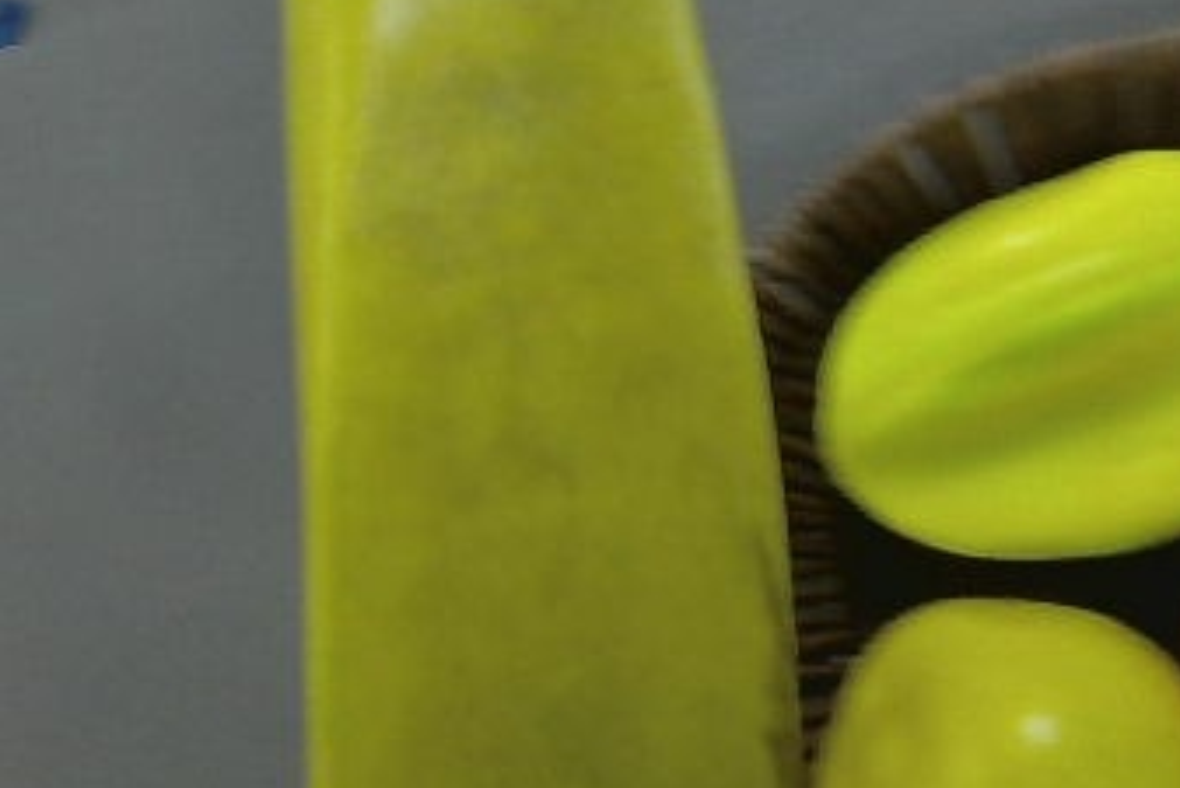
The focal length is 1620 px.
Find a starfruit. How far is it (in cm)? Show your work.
Position in the image: (1108, 358)
Opposite edges: (1030, 186), (1155, 543)
Apparent size = √((1155 - 1030)² + (543 - 186)²) = 378 px
True size ≈ 7.3 cm
Depth = focal length × true size / apparent size = 1620 × 7.3 / 378 = 31.3 cm
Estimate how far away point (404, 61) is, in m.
0.130
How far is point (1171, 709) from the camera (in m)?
0.286
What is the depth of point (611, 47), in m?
0.132
